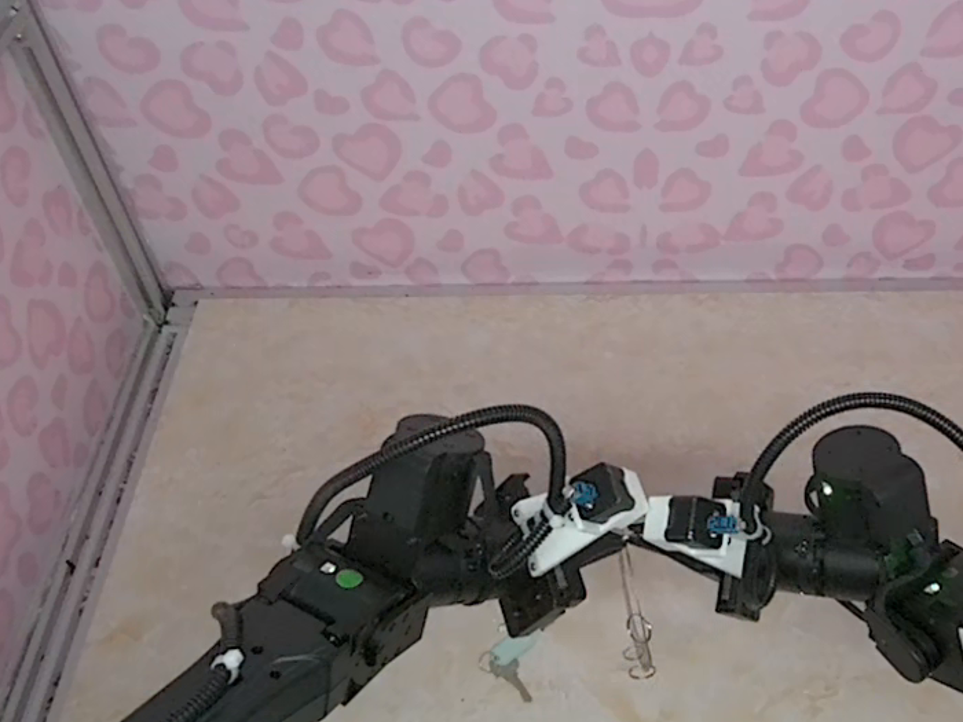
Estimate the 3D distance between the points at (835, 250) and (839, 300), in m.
0.061
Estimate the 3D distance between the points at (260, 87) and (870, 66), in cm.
62.5
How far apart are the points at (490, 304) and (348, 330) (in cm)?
16.9
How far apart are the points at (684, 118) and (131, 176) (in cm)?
61.3
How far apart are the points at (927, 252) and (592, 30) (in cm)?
49.7
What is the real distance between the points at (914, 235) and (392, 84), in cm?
62.4
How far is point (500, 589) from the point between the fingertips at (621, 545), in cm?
12.7
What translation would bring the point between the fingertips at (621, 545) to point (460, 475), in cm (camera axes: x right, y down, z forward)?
-10.3, -6.8, -15.1
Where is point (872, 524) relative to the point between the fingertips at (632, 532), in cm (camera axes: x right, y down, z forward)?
14.9, -2.6, -13.9
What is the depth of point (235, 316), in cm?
122.3
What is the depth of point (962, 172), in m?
1.152
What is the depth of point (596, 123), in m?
1.100
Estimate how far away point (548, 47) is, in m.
1.032
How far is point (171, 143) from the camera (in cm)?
111.1
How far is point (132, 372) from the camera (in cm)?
122.6
